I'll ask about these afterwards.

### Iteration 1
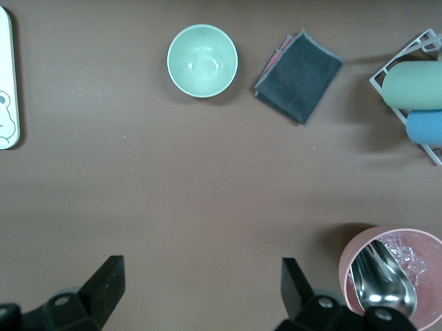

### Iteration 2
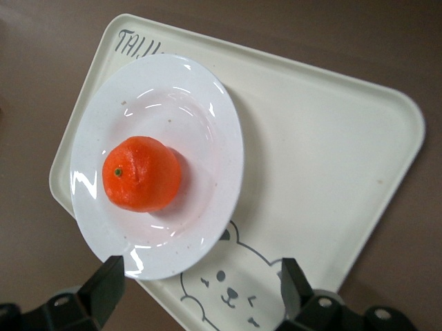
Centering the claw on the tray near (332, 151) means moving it 10 cm right and 7 cm up.
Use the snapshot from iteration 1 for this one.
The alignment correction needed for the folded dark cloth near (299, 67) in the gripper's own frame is 16 cm right and 20 cm up.
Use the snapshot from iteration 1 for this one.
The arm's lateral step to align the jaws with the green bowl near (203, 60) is 2 cm left.
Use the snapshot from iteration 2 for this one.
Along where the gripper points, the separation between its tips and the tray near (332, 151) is 6 cm.
